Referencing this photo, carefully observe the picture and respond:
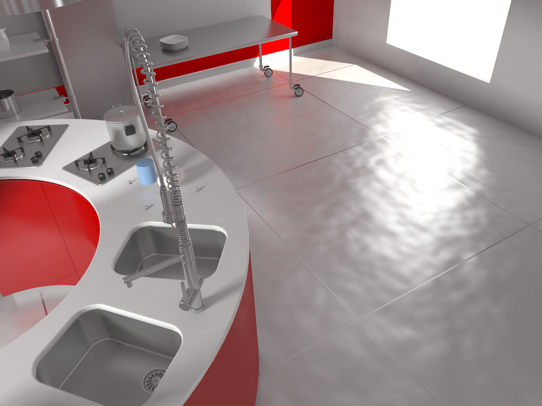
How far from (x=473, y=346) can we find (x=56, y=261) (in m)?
2.34

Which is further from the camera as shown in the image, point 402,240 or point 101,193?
point 402,240

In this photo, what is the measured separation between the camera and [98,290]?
169cm

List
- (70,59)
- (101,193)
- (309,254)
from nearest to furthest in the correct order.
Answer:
(101,193)
(309,254)
(70,59)

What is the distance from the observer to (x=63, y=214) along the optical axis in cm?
242

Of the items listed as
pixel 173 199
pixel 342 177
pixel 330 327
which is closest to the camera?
pixel 173 199

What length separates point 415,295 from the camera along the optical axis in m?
2.76

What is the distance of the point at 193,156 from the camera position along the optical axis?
2.41 metres

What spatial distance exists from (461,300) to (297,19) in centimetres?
420

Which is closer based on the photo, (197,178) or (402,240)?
(197,178)

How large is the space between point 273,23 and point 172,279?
377cm

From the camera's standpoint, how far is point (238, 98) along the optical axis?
5.00 m

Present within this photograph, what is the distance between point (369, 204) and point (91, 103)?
9.50 ft

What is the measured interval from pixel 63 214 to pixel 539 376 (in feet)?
8.31

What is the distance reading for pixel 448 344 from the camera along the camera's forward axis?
249cm

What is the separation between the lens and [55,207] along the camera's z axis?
2405mm

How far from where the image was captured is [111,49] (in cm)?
443

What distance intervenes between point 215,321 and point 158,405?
1.06 feet

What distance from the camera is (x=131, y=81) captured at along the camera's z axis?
1.30 meters

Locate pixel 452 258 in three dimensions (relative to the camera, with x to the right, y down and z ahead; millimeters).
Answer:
(1157, 353, 2997)

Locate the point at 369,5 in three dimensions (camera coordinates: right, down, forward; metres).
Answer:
(1.13, -2.26, 5.38)

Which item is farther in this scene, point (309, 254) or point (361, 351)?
point (309, 254)

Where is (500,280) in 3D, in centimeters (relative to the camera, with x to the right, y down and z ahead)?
(139, 47, 283)
